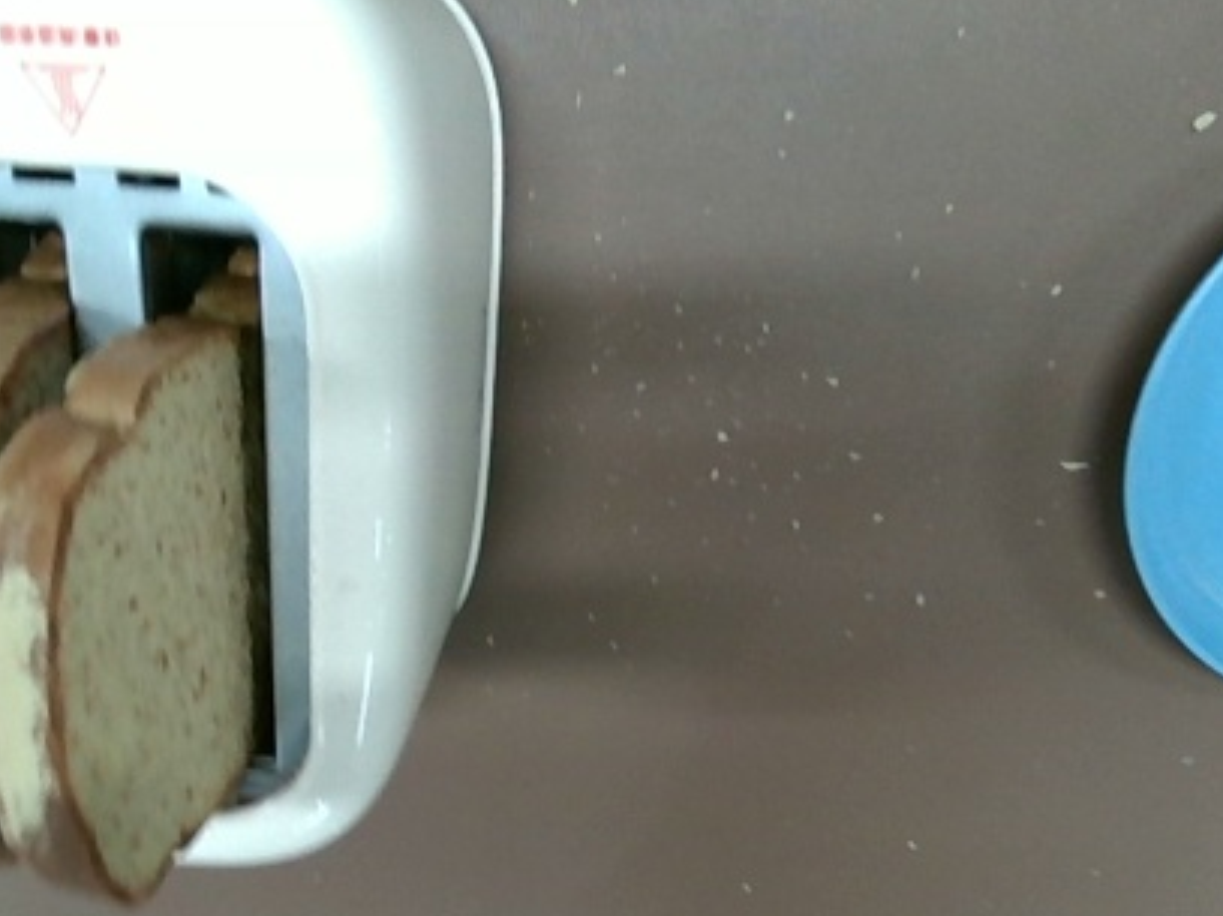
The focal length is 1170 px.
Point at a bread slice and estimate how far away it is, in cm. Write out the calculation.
Pixel: (109, 647)
Edge pixels: (101, 351), (115, 894)
Apparent span = sqrt((115 - 101)**2 + (894 - 351)**2) = 543 px
True span ~ 10.5 cm
Depth = focal length * true span / apparent span = 1170 * 10.5 / 543 = 22.6 cm
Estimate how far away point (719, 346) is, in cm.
38.9
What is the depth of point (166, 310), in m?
0.255
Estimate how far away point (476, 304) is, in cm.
33.5
